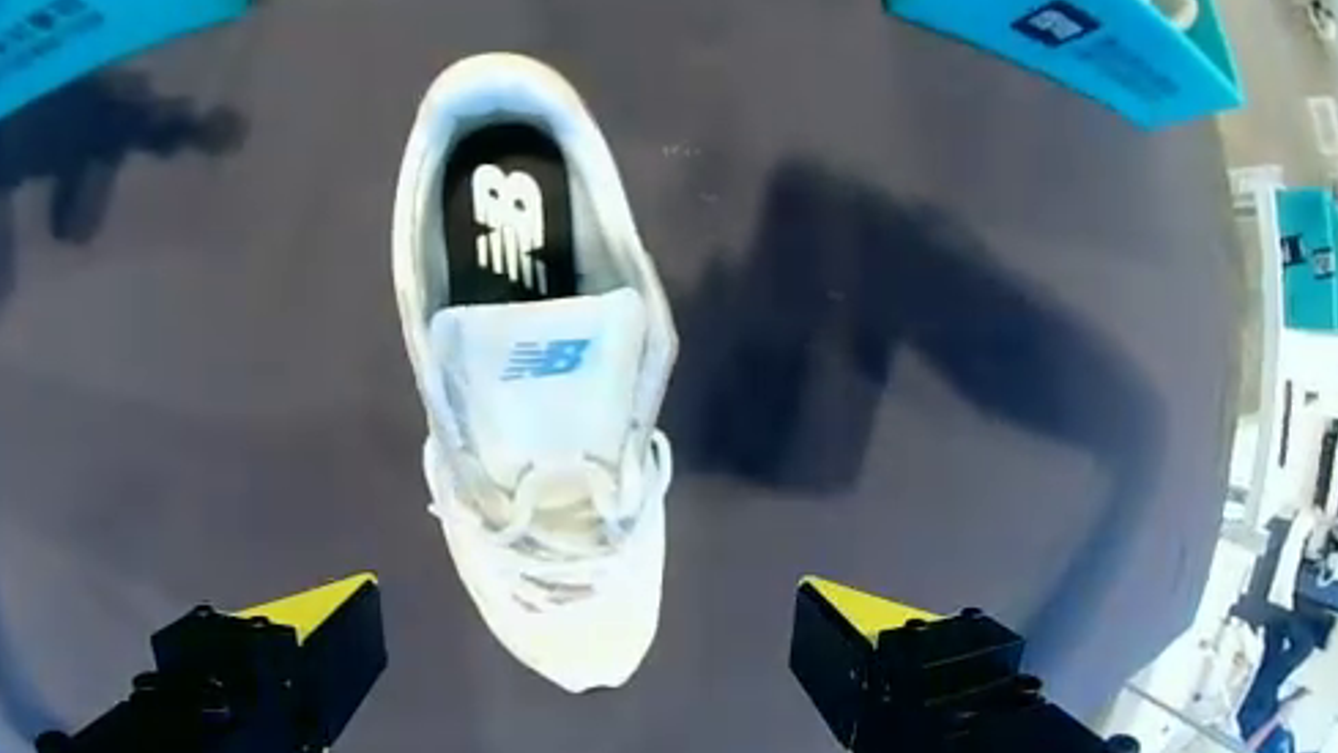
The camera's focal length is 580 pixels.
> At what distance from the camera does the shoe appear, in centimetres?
18 centimeters
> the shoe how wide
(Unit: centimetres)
8 centimeters
